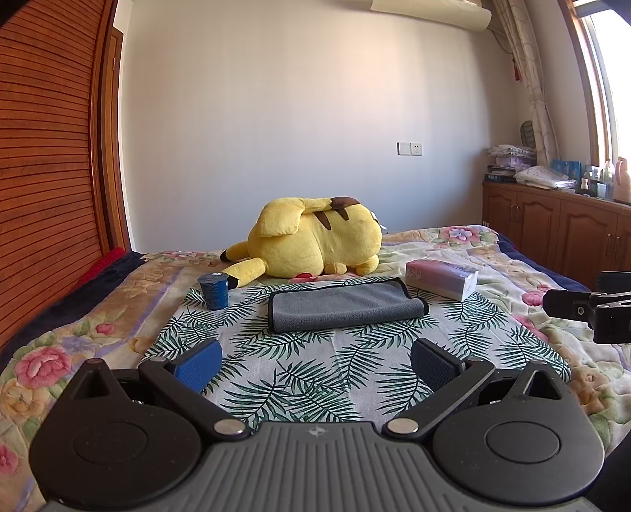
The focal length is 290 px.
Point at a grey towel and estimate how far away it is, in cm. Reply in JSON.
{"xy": [382, 301], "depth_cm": 56.3}
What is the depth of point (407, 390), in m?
0.332
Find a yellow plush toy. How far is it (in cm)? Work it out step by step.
Location: (296, 235)
Opposite edges: (296, 197), (303, 273)
Span in the image = √((303 − 296)² + (273 − 197)²) = 76 px
True span ≈ 20.9 cm
Depth = focal length × true span / span in the image = 290 × 20.9 / 76 = 79.8 cm
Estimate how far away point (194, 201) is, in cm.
168.8
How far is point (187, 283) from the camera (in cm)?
74.5
